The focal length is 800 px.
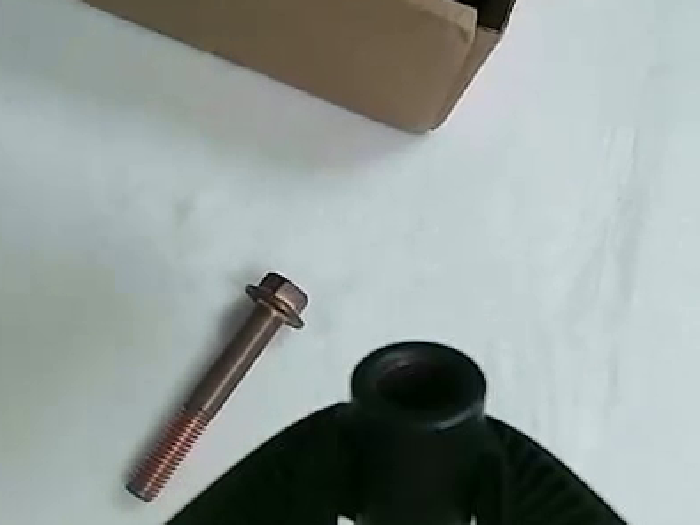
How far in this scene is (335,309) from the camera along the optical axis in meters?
0.253

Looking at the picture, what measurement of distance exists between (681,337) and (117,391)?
0.182 m

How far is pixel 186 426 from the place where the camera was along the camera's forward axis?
9.02 inches

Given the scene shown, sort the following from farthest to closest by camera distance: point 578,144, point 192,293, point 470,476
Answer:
point 578,144 → point 192,293 → point 470,476

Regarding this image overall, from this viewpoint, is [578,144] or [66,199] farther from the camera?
[578,144]

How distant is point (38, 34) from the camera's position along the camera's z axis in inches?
10.66

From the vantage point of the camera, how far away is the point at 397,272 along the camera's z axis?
0.850 ft

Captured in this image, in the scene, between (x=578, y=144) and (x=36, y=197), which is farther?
(x=578, y=144)

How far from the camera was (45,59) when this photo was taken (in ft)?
0.880

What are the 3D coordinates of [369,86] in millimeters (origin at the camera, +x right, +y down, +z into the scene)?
(6, -55, 257)

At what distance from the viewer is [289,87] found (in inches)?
10.84

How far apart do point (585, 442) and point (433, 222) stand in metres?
0.088

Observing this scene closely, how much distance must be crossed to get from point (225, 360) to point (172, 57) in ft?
0.342

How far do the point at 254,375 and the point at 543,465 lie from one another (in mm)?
141

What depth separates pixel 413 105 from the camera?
0.258 m

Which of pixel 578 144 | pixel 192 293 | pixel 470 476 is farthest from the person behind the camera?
pixel 578 144

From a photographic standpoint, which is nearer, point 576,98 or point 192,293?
point 192,293

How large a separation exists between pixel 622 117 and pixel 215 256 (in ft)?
0.505

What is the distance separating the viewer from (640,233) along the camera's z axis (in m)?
0.274

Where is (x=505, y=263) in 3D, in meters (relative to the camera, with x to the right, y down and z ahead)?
(0.052, 0.000, 0.265)

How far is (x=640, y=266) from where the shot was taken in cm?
27.0

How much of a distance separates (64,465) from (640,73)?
23.6 centimetres

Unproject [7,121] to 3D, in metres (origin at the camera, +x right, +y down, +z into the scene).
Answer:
(-0.102, -0.042, 0.260)
